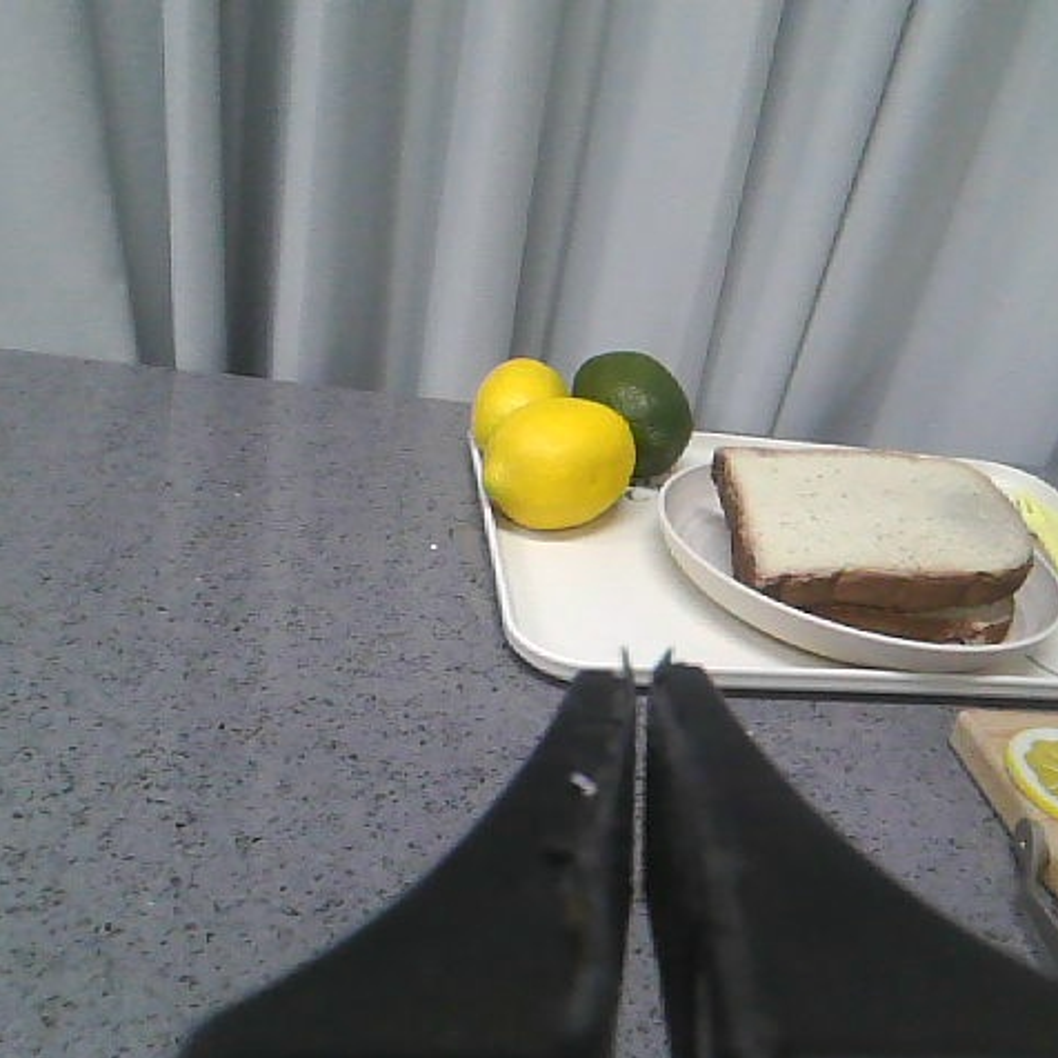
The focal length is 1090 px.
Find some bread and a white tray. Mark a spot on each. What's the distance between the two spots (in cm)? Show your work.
Bread: pixel (836, 527), depth ≈ 48.5 cm
White tray: pixel (594, 594), depth ≈ 48.6 cm
Gap in the image plane ≈ 11.2 cm
Depth gap = 48.6 − 48.5 = 0.1 cm
Straight-line distance = √(gap in the image plane² + depth gap²) = √(11.2² + 0.1²) = 11.2 cm
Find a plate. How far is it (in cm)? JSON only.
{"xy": [890, 654], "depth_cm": 44.0}
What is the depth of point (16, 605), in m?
0.407
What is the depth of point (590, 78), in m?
0.661
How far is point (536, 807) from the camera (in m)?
0.089
